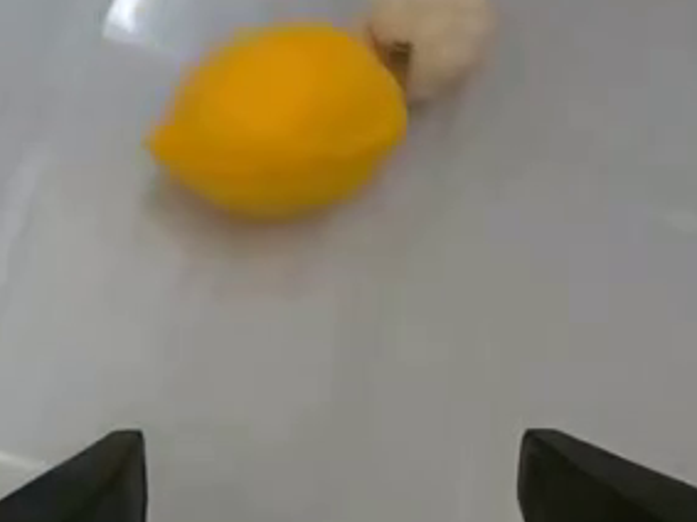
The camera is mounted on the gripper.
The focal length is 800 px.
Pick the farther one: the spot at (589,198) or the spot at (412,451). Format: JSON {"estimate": "spot at (589,198)"}
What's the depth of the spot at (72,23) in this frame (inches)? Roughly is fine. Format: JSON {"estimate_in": 10}
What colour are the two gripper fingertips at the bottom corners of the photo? The gripper fingertips are black.
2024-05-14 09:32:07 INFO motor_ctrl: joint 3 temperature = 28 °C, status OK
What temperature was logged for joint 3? The logged temperature for joint 3 was 28 °C.
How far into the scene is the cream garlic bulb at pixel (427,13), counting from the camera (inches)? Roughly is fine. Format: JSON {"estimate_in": 9}
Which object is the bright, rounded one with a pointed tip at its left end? It is a lemon.
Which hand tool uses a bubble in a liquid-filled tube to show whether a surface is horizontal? A spirit level uses a bubble in a tube to show whether a surface is horizontal.
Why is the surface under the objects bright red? The surface isn't bright red; it is a pale grey.
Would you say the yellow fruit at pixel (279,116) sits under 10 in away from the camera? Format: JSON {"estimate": true}
